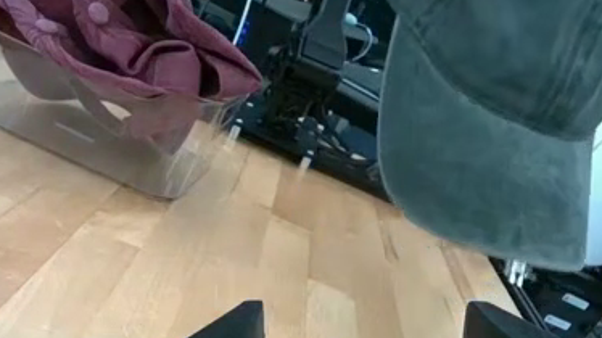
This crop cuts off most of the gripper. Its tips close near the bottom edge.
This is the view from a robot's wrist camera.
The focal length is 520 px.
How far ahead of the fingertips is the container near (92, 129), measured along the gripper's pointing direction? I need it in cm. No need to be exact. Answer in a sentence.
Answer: In the pointing direction, the distance still to close between the jaws and the container near (92, 129) is 38cm.
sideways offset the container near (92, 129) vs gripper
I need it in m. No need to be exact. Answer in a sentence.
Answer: Lining my fingers up with the container near (92, 129) takes a sideways move of 0.21m left.
